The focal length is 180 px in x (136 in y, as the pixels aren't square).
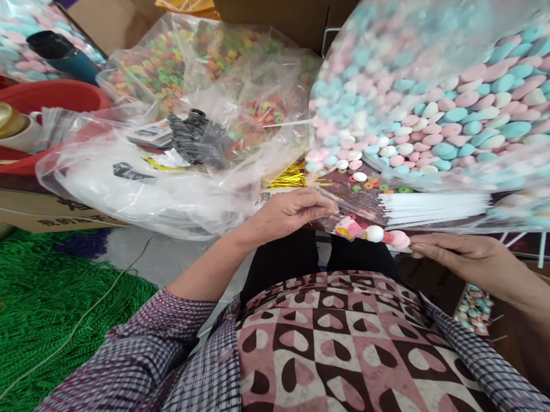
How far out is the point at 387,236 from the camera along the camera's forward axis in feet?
0.711

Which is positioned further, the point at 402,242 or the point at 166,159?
the point at 166,159

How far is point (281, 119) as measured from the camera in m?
0.355

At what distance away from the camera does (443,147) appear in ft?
0.836

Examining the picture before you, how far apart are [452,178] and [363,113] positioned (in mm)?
201

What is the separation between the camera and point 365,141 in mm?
306

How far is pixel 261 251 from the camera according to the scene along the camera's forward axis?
424 millimetres

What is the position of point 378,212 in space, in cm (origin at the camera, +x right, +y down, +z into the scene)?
(18.4, 1.6, 29.8)

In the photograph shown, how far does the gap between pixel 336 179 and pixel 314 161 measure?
64 mm

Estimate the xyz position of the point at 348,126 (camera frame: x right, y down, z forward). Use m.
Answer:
(0.133, -0.188, 0.310)

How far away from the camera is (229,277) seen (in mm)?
255

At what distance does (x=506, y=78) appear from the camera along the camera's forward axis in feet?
0.686

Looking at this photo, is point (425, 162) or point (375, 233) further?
point (425, 162)

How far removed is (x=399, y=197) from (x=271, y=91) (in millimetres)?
319

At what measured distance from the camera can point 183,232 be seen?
13.30 inches

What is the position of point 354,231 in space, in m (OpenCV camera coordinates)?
(0.102, 0.043, 0.217)

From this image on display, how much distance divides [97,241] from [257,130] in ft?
4.044

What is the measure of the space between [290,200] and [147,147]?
29.0 centimetres

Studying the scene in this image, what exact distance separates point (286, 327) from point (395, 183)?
328 mm

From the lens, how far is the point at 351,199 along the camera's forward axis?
1.040 ft
